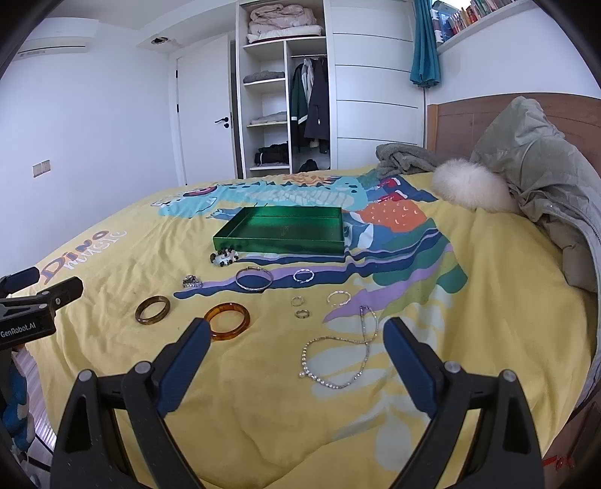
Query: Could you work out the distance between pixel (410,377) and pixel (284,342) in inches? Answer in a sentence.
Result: Between pixel (410,377) and pixel (284,342), the distance is 9.4 inches.
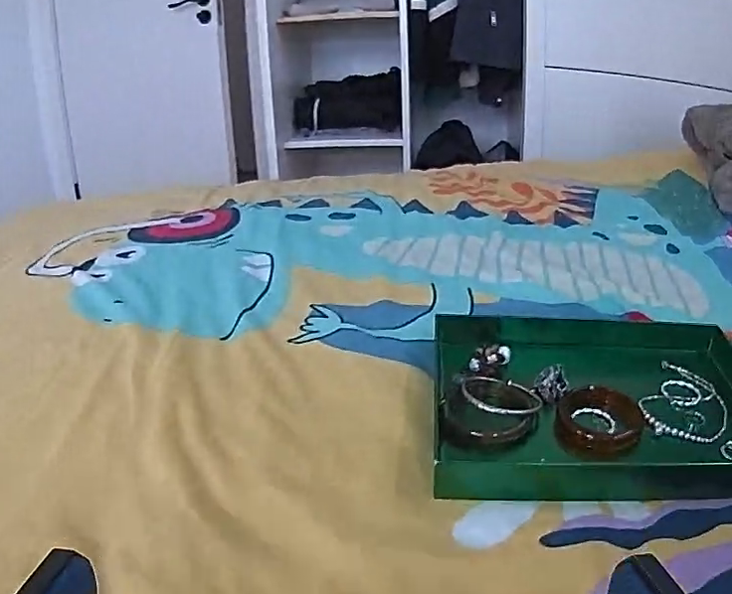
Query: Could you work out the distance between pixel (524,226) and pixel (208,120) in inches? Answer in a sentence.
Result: Between pixel (524,226) and pixel (208,120), the distance is 59.2 inches.
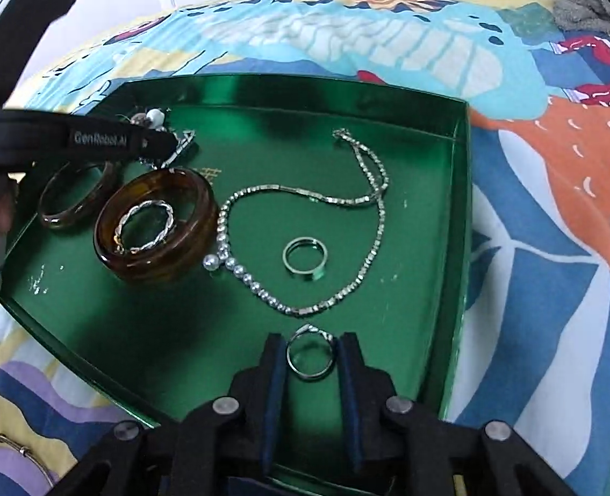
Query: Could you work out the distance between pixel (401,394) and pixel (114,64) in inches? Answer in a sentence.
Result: Between pixel (401,394) and pixel (114,64), the distance is 22.8 inches.
